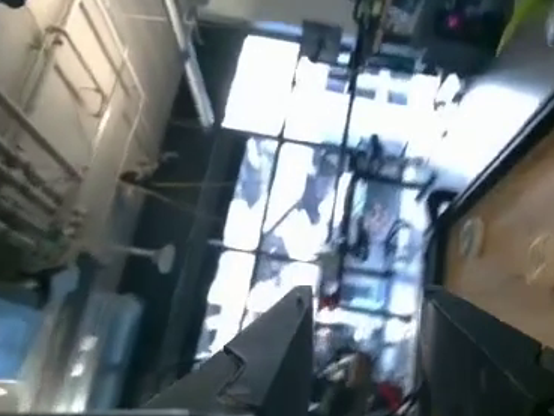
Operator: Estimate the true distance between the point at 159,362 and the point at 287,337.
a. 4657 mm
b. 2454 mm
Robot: a
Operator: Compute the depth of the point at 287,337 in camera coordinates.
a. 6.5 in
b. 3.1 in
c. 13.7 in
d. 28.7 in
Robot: b
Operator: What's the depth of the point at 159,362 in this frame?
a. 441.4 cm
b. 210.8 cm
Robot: a
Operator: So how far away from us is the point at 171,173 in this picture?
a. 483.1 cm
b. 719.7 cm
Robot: a
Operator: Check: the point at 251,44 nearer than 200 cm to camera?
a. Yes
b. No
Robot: b
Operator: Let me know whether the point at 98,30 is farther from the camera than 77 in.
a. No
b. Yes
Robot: b
